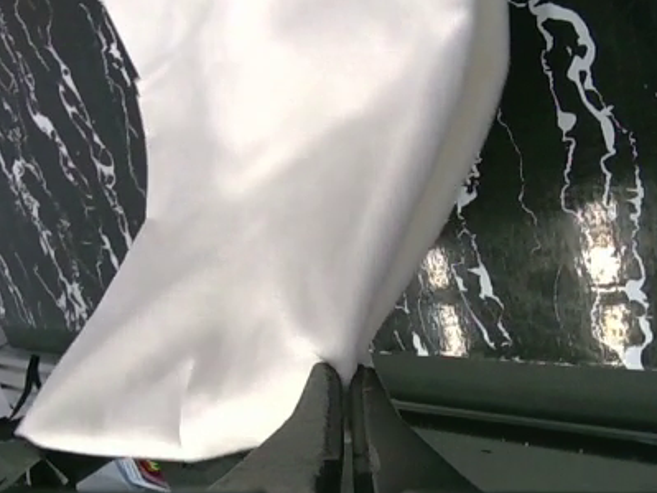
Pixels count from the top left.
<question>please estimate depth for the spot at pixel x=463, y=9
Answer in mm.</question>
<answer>~210 millimetres</answer>
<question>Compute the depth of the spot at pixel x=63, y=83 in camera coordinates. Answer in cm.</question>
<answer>~46.0 centimetres</answer>
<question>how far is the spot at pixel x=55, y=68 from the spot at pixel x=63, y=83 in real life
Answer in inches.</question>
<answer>~0.5 inches</answer>
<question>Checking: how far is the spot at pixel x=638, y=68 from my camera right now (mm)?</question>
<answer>~216 millimetres</answer>
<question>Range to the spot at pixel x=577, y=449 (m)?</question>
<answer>~0.281 metres</answer>
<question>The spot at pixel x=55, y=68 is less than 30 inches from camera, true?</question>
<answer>yep</answer>
